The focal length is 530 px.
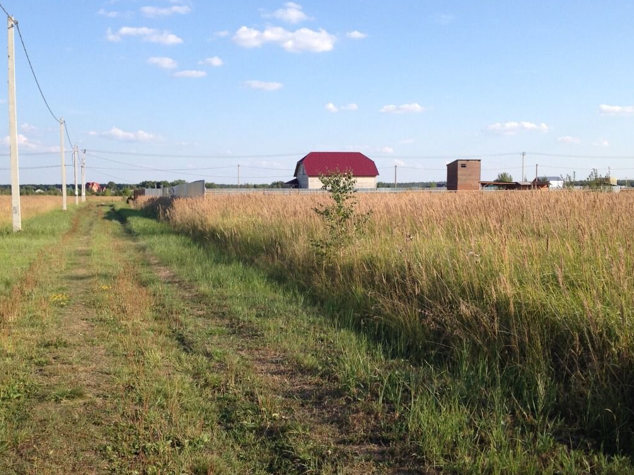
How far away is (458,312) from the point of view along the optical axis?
5.45 m

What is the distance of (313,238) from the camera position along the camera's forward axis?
404 inches

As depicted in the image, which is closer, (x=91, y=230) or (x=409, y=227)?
(x=409, y=227)

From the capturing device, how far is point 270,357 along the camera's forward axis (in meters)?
5.43

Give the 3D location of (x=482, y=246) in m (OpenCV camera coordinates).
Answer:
(2.14, 0.11, 6.93)

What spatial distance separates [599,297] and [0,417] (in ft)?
16.4

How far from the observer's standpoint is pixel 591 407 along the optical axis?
3.74 meters

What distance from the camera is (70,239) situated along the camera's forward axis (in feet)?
60.8

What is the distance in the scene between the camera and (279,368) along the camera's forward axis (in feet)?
16.7

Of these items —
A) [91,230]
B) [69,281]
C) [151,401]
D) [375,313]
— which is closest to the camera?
[151,401]

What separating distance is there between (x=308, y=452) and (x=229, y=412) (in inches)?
34.5

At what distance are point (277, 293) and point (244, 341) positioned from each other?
2213mm

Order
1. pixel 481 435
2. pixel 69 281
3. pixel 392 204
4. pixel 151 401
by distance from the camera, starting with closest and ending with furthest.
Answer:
pixel 481 435 < pixel 151 401 < pixel 69 281 < pixel 392 204

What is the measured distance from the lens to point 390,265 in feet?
24.8

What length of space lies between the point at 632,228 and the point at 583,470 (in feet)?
16.6

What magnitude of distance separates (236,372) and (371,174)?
57.2 m

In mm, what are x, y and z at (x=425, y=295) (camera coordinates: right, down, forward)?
(1237, 665, 6106)

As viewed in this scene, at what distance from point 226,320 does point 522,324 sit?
369 centimetres

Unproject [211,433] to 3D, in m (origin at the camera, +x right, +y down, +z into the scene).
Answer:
(-0.74, 1.37, 3.75)

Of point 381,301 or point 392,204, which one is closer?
point 381,301

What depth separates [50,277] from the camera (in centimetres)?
1017

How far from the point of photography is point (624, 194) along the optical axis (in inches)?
475

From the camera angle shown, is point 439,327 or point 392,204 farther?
point 392,204
